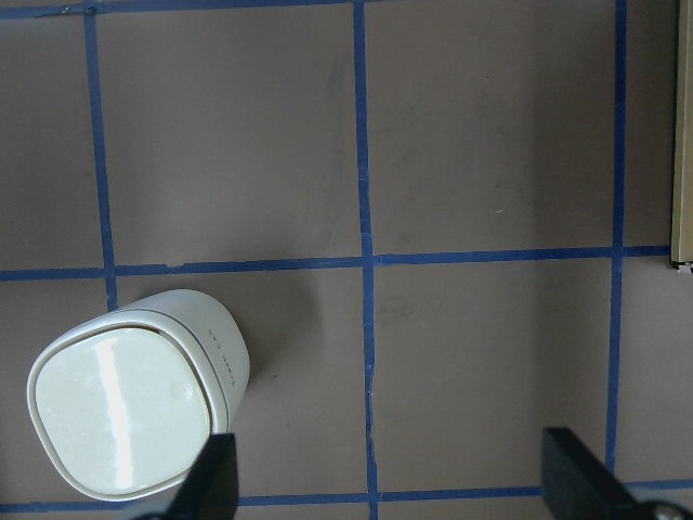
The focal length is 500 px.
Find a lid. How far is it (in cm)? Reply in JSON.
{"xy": [121, 405], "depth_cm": 34.8}
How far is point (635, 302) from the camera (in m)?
0.479
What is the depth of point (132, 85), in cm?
45.2
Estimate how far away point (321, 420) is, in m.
0.492
